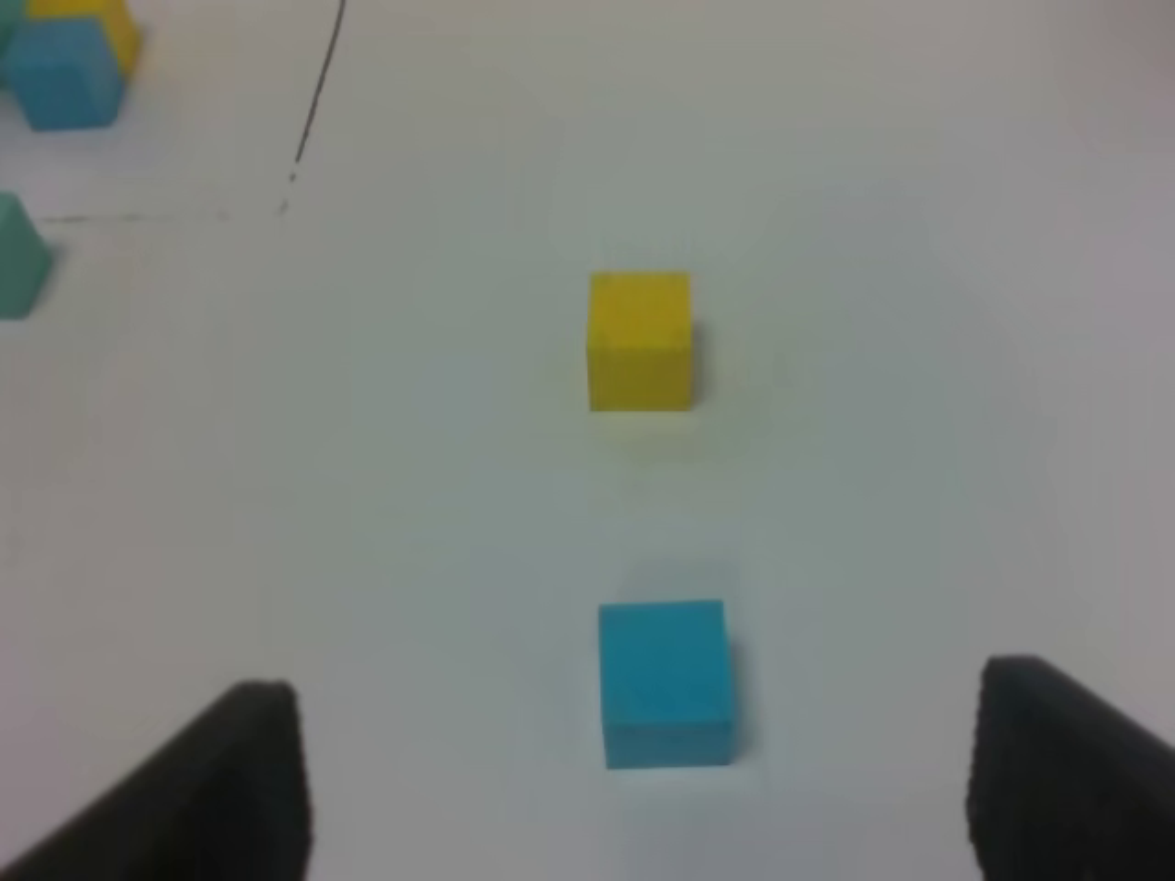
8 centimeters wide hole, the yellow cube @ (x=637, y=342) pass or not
yes
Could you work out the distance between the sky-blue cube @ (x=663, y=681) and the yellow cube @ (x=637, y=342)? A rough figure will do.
Close to 14 centimeters.
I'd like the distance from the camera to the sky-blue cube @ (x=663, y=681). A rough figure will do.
I'd estimate 34 centimeters.
